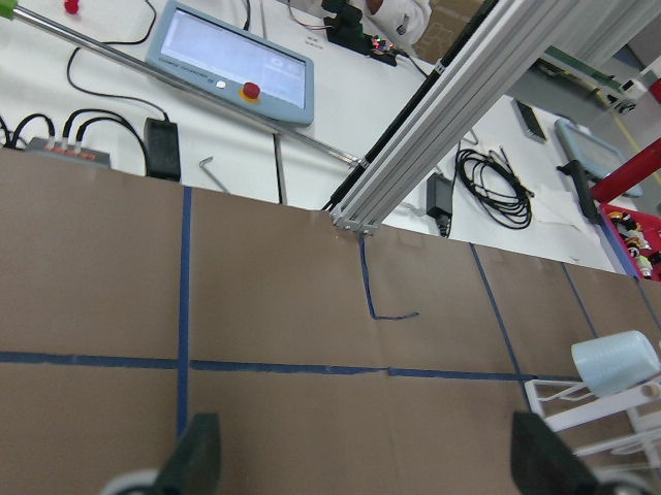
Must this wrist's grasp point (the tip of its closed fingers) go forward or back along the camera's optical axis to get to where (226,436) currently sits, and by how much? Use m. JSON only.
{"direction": "forward", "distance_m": 0.292}

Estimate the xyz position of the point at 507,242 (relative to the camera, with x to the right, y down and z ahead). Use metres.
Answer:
(0.307, -0.012, 0.842)

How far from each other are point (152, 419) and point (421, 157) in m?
0.367

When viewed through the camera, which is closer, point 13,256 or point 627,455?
point 13,256

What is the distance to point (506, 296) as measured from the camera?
67.8cm

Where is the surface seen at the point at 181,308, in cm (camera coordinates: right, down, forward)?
(-15.2, 5.9, 47.8)

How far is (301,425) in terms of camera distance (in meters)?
0.486

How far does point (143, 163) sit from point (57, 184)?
8.8 cm

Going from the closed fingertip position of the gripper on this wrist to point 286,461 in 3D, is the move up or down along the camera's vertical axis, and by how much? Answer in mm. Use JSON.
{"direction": "down", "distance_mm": 149}

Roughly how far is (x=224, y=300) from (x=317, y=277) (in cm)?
11.3

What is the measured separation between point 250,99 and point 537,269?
50.9 centimetres

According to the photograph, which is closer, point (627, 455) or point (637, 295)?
point (627, 455)

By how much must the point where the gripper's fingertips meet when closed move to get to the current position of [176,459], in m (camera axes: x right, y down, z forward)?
(-0.051, -0.006, -0.044)

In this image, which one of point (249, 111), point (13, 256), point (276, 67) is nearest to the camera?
point (13, 256)

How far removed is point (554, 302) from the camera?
2.350ft

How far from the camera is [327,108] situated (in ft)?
2.681

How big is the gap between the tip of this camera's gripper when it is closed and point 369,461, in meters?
0.380

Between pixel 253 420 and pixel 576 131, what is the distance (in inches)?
38.58

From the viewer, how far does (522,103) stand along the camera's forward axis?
1039mm

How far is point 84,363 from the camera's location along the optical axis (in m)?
0.426

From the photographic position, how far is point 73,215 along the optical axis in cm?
46.8

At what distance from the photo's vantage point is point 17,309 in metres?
0.418

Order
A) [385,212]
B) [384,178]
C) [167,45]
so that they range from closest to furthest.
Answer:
[384,178] → [385,212] → [167,45]

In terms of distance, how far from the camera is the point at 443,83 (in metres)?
0.467

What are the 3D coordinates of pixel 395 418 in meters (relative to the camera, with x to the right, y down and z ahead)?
(0.069, 0.188, 0.532)

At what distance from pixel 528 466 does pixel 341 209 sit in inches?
18.11

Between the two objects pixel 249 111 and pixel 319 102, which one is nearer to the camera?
pixel 249 111
